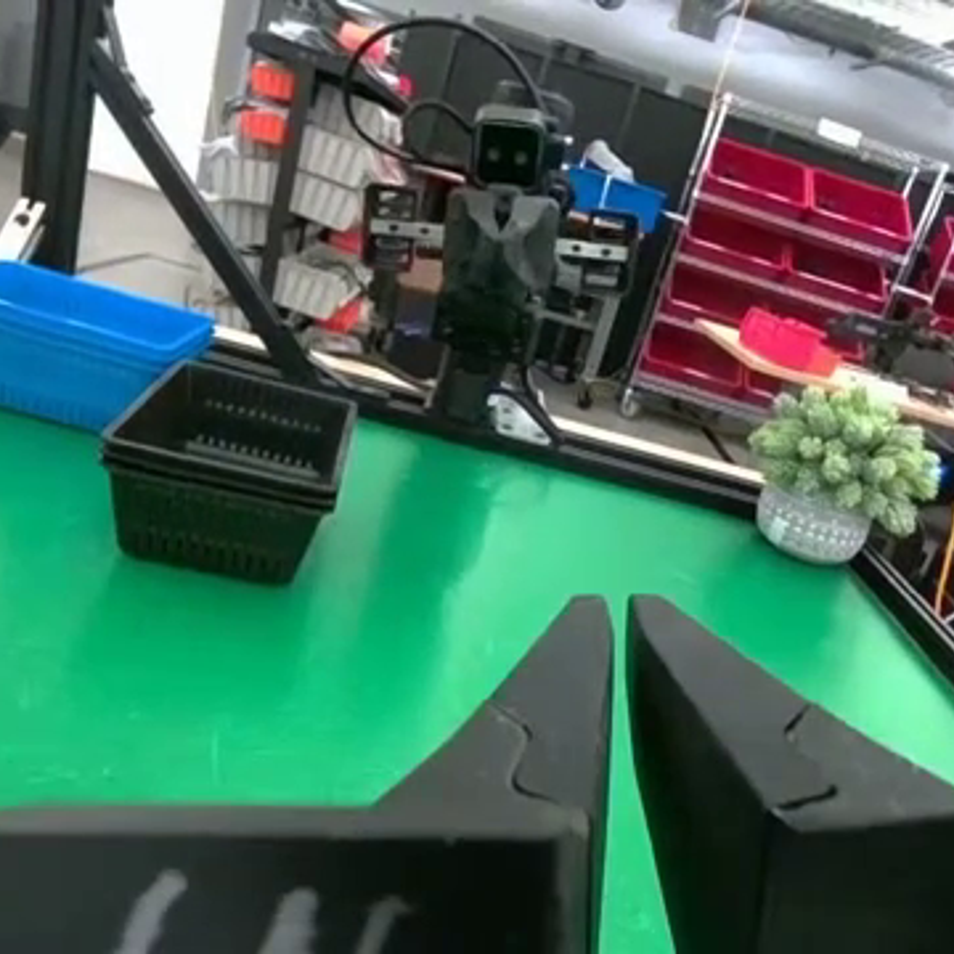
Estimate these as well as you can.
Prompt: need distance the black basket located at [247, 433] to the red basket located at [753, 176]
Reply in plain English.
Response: Straight-line distance, the black basket located at [247, 433] to the red basket located at [753, 176]: 375.3 centimetres.

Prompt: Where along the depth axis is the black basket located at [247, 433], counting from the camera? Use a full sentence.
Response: The camera sees the black basket located at [247, 433] at a depth of 54.3 centimetres.

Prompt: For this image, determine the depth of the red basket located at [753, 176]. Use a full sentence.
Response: The camera is separated from the red basket located at [753, 176] by 384.4 centimetres.

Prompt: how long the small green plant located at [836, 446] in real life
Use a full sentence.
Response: Measured end to end, the small green plant located at [836, 446] is approximately 13.2 centimetres.

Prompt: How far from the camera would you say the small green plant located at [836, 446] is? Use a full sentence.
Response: Seen from the camera, the small green plant located at [836, 446] lies at a depth of 65.6 centimetres.

